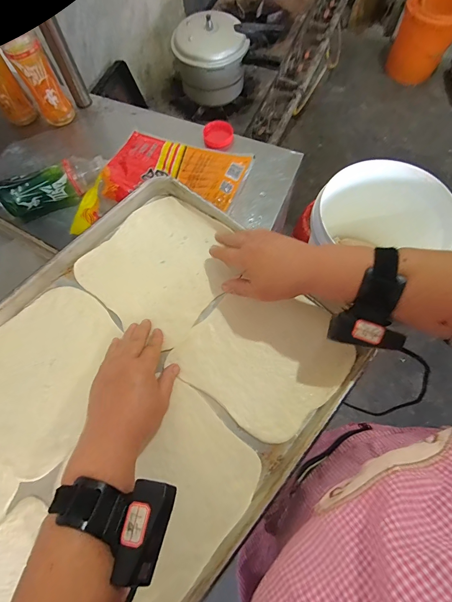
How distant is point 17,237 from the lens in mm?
500

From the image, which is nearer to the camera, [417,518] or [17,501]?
[417,518]

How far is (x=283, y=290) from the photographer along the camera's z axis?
35.1 centimetres

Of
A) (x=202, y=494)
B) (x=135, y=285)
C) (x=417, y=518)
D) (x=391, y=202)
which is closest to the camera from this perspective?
(x=417, y=518)

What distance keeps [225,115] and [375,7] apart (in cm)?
162.8

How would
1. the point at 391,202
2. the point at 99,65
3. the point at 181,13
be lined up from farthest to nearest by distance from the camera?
1. the point at 181,13
2. the point at 99,65
3. the point at 391,202

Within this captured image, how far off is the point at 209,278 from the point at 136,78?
1.23 meters

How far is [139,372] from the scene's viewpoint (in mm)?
344

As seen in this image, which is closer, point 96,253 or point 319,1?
point 96,253

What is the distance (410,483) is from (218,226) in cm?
36.5

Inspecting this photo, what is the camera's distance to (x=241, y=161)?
0.61 meters

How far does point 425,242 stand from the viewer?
84.0 centimetres

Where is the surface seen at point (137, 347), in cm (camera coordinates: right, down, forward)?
(-10.4, 5.4, 37.2)

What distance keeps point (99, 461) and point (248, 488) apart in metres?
0.17

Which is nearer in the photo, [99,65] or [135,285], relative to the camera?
[135,285]

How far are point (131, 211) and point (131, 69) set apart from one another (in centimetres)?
109.1

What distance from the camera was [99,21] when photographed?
102.1 cm

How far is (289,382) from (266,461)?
3.71 inches

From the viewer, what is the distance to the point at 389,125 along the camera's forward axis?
5.727 feet

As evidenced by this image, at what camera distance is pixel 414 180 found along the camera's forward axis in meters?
0.75

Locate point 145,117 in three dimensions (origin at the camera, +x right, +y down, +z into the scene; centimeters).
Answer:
(-18.5, -42.4, 72.6)

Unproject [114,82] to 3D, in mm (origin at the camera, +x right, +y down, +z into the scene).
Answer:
(-406, -798, 1148)

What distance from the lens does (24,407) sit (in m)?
0.39
